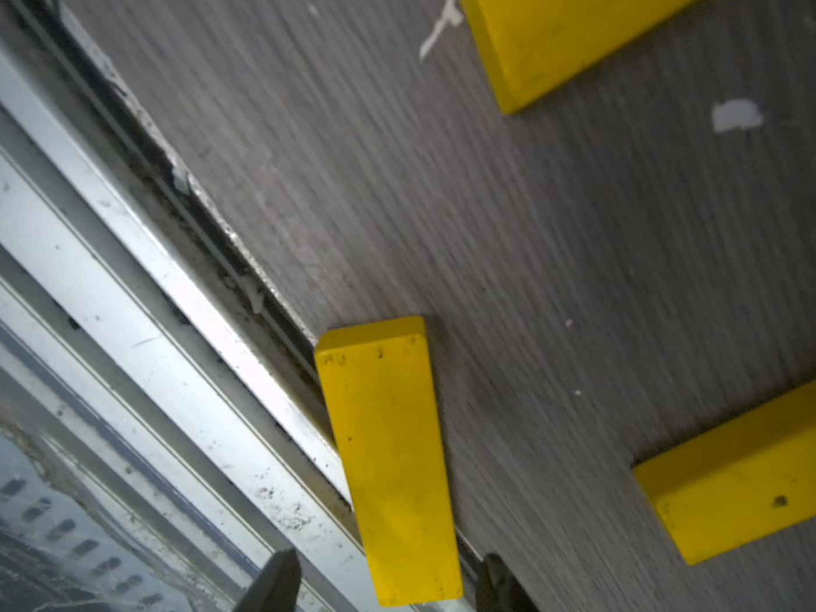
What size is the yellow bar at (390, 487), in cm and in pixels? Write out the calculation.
Real size ≈ 8.8 cm
Edges: (367, 324), (408, 604)
Apparent size = √((408 − 367)² + (604 − 324)²) = 283 px
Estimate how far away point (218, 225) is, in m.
0.107
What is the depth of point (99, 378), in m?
0.124
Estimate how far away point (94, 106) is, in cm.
9.6
